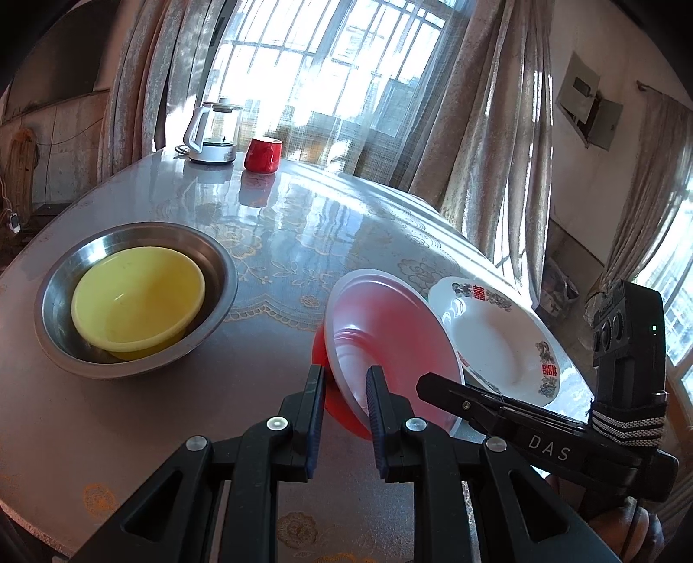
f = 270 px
| point (553,217) camera distance | 158cm |
| yellow bowl pixel | (137,297) |
| point (233,90) rearward offset from the red mug at (262,155) | 22cm |
| the pink bowl distance from viewpoint | 19cm |
